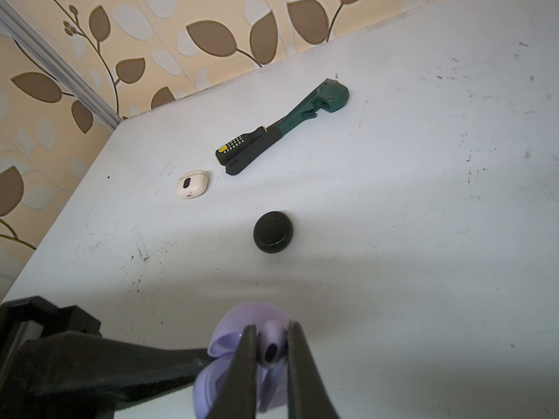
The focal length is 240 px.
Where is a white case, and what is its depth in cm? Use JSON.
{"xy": [191, 184], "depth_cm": 37.5}
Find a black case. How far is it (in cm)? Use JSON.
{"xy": [272, 232], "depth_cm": 27.3}
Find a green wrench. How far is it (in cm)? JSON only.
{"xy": [313, 105], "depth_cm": 37.4}
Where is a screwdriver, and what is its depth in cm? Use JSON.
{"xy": [241, 145], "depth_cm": 38.2}
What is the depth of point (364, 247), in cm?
24.3
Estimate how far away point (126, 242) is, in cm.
39.7
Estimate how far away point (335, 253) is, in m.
0.251
